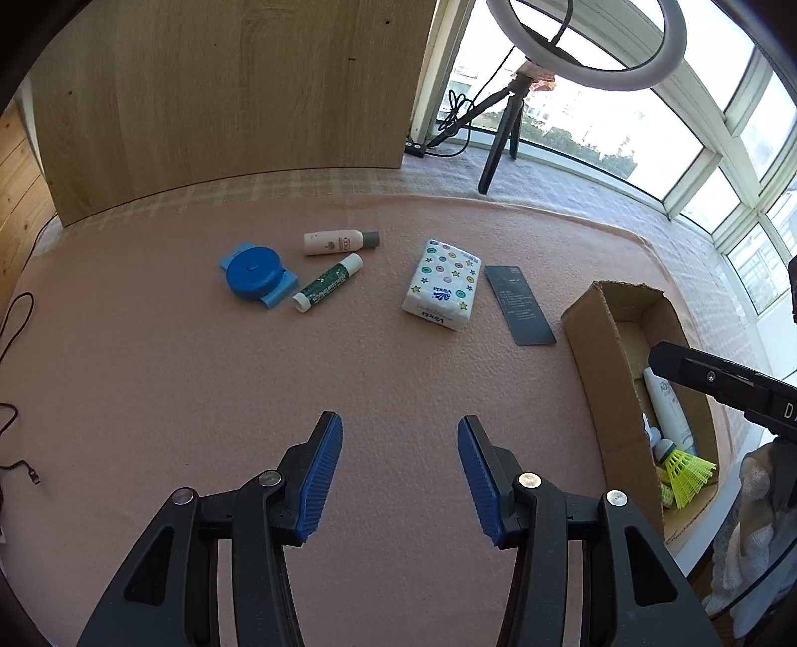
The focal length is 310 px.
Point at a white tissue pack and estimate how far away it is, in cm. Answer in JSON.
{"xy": [443, 283], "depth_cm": 25.1}
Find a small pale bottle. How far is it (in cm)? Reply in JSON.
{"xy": [341, 243], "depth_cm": 27.0}
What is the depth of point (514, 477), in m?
0.078
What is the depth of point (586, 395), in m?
0.263
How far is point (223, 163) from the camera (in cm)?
29.6
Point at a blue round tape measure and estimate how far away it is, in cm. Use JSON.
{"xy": [254, 276], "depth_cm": 22.9}
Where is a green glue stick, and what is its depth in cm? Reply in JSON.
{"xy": [327, 282], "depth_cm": 24.8}
